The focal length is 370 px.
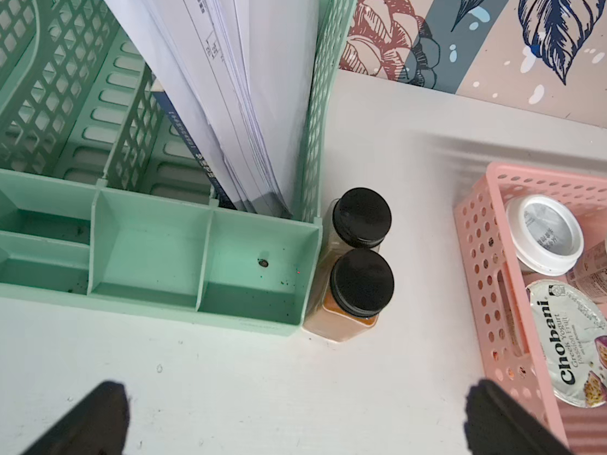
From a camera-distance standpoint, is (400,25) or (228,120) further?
(400,25)

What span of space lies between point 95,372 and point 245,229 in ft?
0.51

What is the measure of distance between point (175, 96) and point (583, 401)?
365mm

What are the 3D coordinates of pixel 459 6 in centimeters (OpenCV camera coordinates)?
(18.3, -24.4, 41.2)

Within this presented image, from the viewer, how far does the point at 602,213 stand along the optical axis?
419 mm

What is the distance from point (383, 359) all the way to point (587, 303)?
187 mm

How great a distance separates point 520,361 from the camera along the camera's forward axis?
310 millimetres

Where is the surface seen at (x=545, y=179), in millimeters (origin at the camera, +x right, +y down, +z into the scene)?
(241, -46, 369)

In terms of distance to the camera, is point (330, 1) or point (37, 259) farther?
point (330, 1)

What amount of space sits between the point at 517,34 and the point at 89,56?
49.7 cm

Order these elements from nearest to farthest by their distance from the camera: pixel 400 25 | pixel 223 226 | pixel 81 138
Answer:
pixel 223 226 < pixel 81 138 < pixel 400 25

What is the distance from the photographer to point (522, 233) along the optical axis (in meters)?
0.33

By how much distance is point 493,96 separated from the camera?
0.51m

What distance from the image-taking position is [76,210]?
290 millimetres

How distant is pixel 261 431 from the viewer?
0.31 m

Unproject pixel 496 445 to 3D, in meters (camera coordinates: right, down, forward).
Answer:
(0.043, 0.045, 0.088)

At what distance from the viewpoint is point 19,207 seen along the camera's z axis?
29.4 cm

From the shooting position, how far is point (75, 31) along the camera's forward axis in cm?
32.7

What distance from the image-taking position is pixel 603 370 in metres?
0.32

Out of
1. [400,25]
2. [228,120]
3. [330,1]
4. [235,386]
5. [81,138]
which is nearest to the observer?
[228,120]

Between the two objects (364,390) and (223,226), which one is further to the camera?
(364,390)

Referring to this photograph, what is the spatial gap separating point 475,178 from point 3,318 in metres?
0.49

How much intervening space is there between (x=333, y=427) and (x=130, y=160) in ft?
0.88
